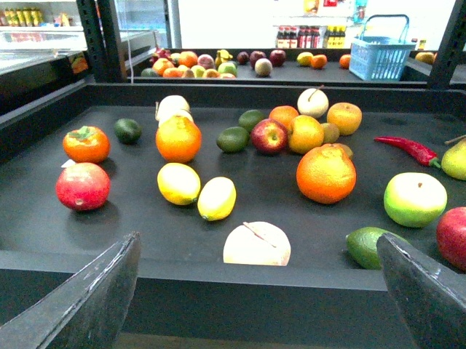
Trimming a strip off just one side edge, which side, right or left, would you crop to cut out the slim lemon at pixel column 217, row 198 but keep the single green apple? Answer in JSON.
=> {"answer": "left"}
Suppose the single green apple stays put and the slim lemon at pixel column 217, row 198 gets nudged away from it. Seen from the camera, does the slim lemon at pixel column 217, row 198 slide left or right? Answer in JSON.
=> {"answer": "left"}
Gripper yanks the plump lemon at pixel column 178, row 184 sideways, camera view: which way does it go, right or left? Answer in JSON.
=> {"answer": "right"}
